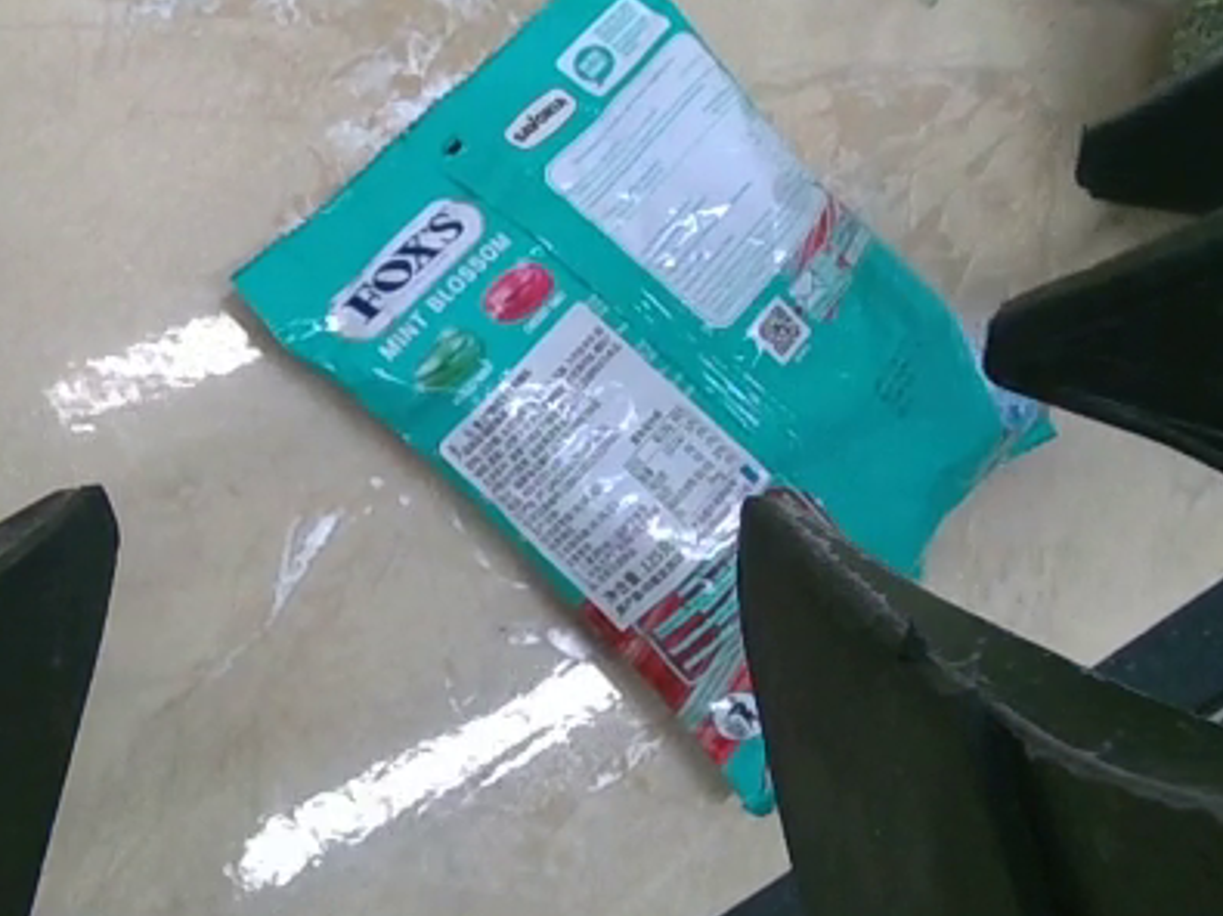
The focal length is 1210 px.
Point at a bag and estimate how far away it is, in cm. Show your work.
Position in the image: (586, 286)
Edges: (509, 534), (837, 205)
Size in the image = sqrt((837 - 509)**2 + (534 - 205)**2) = 465 px
Actual size ~ 11.5 cm
Distance = focal length * actual size / size in the image = 1210 * 11.5 / 465 = 29.9 cm
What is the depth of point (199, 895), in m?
0.252
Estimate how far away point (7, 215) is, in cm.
27.0
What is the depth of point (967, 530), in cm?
32.2
